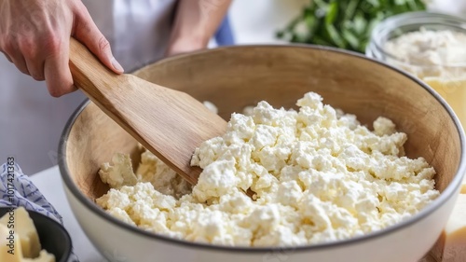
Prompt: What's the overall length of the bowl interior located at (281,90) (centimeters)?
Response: 40.8 centimetres

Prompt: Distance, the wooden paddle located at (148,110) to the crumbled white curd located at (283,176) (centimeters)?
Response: 15.9 centimetres

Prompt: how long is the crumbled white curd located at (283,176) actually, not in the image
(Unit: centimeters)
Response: 32.3 centimetres

